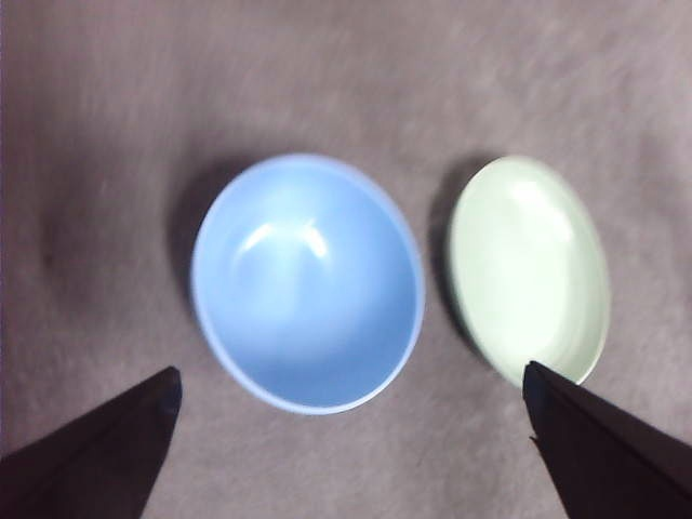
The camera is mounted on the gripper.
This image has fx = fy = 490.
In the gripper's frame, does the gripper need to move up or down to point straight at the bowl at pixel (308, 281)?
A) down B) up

A

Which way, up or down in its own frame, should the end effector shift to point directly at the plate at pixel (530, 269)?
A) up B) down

B

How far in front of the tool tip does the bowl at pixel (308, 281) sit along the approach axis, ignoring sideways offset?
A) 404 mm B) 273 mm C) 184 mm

C

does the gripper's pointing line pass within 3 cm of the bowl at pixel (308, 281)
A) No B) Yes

A

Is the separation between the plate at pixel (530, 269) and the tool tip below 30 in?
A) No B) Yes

B

